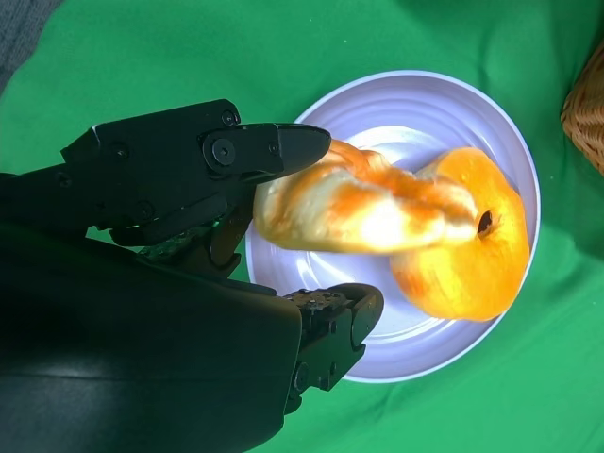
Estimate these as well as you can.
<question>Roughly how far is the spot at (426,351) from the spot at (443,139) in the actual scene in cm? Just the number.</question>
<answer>14.0</answer>
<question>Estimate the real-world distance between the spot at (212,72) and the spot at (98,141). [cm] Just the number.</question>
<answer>14.8</answer>
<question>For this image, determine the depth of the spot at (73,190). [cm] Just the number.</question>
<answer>6.5</answer>
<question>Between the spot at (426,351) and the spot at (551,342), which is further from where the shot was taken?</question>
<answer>spot at (551,342)</answer>
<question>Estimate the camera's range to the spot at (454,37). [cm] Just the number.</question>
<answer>22.6</answer>
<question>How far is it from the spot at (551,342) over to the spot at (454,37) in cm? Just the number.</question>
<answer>23.9</answer>
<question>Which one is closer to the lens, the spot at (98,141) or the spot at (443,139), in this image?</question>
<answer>spot at (98,141)</answer>
